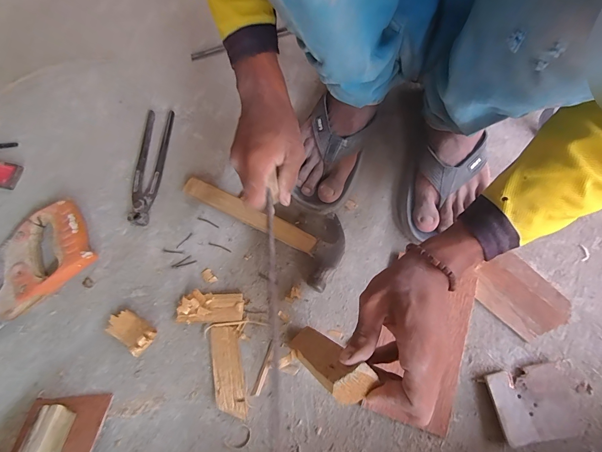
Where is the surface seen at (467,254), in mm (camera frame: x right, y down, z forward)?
(142, 24, 271)

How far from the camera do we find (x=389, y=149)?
19.37 inches

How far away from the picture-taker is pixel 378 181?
18.71 inches

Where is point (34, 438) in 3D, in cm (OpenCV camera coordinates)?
(-27.7, 22.1, 33.0)

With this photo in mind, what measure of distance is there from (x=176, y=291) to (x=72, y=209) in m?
0.19

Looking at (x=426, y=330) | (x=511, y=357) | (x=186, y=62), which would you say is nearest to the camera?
(x=426, y=330)

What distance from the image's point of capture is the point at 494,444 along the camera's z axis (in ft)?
1.18

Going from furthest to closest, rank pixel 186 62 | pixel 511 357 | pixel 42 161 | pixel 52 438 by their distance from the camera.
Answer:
1. pixel 186 62
2. pixel 42 161
3. pixel 511 357
4. pixel 52 438

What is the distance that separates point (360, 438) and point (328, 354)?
5.92 inches

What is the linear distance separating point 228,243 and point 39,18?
0.56 m

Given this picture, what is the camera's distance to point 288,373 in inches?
15.46

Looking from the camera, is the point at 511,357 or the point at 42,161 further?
the point at 42,161

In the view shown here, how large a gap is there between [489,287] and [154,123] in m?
0.55

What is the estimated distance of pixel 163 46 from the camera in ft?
1.87

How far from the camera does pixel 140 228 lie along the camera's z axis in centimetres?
45.9

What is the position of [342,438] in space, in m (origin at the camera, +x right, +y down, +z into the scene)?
(0.048, 0.247, 0.369)

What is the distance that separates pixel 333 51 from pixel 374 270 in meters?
0.28

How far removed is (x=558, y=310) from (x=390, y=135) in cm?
32.5

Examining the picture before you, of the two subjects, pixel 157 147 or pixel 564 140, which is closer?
pixel 564 140

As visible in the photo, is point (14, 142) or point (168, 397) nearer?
point (168, 397)

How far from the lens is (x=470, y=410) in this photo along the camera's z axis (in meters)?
0.37

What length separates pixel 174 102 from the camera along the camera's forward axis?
0.53 metres

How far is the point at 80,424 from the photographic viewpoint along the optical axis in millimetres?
366
